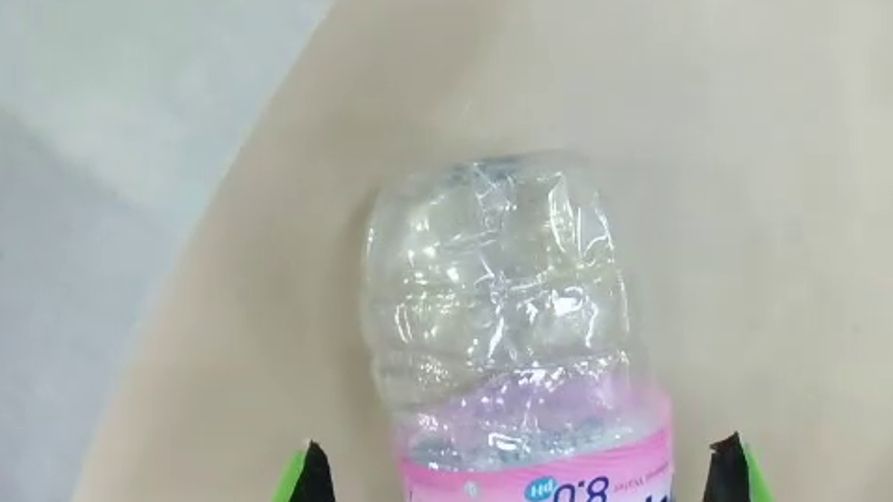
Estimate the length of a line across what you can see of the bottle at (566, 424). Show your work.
Physical size ≈ 5.5 cm
Opposite edges: (401, 466), (668, 400)
Apparent size = sqrt((668 - 401)^2 + (466 - 400)^2) = 275 px
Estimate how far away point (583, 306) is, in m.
0.12
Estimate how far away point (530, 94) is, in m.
0.15
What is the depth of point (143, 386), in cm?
16.2
